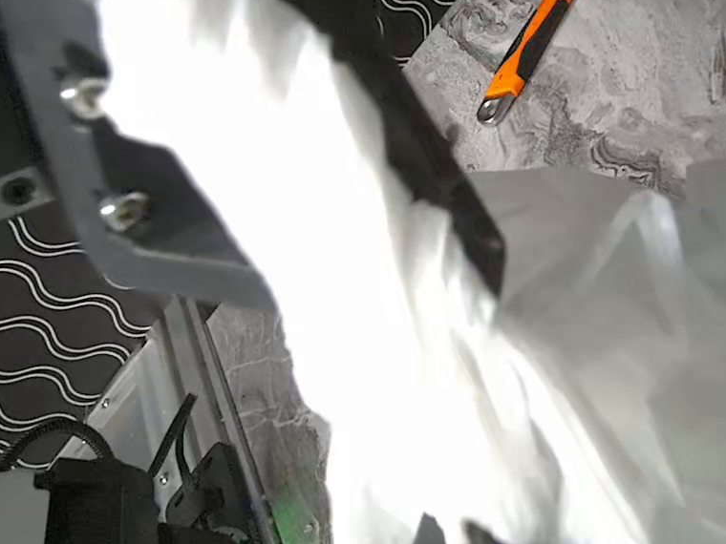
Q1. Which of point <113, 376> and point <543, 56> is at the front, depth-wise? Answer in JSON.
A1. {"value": "point <543, 56>"}

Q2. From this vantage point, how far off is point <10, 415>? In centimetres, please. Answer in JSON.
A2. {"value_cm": 70.7}

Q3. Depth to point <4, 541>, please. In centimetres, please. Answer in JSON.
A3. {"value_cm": 36.1}

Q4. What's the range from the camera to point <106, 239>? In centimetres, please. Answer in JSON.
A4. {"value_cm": 11.7}

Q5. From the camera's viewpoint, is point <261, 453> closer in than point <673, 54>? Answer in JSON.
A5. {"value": false}

